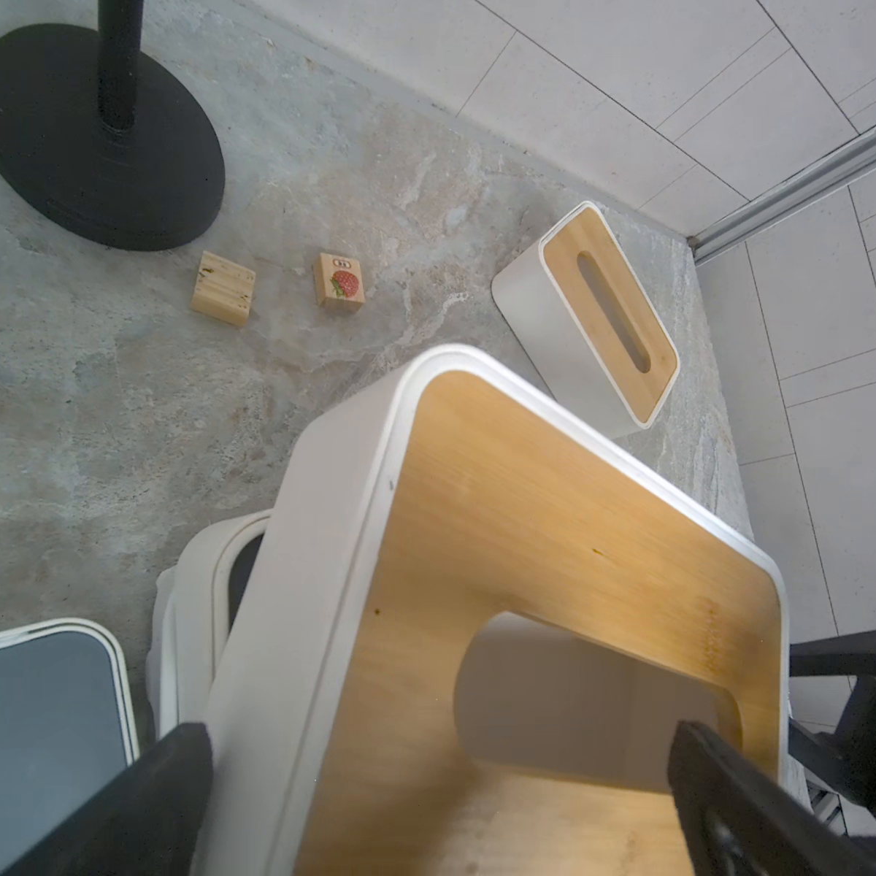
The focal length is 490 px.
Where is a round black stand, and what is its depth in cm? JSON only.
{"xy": [97, 135], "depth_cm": 25.5}
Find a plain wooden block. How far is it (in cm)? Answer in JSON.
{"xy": [224, 290], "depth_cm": 27.8}
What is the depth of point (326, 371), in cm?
32.1
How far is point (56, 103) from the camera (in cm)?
24.8
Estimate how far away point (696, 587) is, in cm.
14.8
